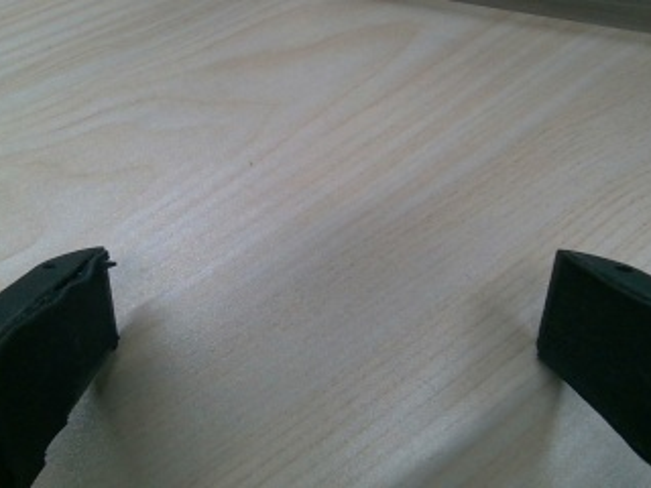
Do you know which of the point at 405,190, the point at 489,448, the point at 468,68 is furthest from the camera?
the point at 468,68

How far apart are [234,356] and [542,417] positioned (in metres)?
0.068

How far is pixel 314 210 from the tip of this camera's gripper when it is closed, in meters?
0.015

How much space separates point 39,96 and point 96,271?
0.081m

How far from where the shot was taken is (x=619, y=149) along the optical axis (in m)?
0.133

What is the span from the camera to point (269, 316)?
0.333 ft

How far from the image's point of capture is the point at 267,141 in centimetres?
12.3

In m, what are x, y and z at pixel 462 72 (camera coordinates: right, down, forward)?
(0.042, -0.053, 0.141)

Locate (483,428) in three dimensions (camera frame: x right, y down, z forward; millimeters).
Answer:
(33, 39, 97)

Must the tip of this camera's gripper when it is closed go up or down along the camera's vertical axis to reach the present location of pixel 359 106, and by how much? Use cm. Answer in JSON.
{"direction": "up", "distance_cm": 4.7}

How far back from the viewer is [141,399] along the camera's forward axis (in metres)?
0.091

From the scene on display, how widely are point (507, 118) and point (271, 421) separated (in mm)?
108

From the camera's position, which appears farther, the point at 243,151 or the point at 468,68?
the point at 468,68

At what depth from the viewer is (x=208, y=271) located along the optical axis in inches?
4.12

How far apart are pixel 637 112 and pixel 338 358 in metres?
0.118

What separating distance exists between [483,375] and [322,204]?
0.055m

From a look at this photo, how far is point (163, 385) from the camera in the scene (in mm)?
93

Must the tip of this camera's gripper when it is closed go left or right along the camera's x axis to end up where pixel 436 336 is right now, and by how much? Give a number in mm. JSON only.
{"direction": "right", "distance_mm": 25}

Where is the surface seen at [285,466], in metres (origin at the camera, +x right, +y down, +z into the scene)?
(-0.008, 0.045, 0.089)

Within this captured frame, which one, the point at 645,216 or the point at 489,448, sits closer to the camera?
the point at 489,448

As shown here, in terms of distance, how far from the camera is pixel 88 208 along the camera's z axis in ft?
0.358

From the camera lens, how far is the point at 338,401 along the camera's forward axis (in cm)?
9.5

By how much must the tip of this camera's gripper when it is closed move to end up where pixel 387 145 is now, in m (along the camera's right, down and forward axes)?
(0.017, -0.034, 0.013)

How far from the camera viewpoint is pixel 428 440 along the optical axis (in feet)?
0.310

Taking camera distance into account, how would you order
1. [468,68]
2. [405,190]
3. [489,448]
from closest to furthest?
[489,448], [405,190], [468,68]

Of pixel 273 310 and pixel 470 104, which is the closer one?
pixel 273 310

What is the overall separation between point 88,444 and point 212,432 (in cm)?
2.6
